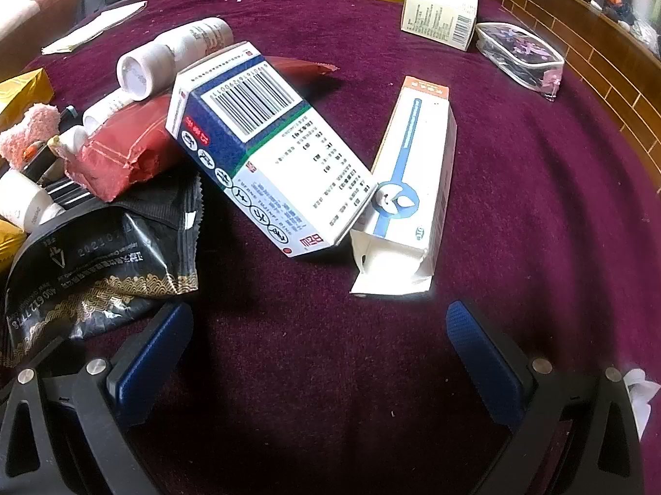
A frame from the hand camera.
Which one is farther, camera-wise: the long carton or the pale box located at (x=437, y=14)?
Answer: The pale box is further.
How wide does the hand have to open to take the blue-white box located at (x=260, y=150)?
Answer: roughly 1.8 inches
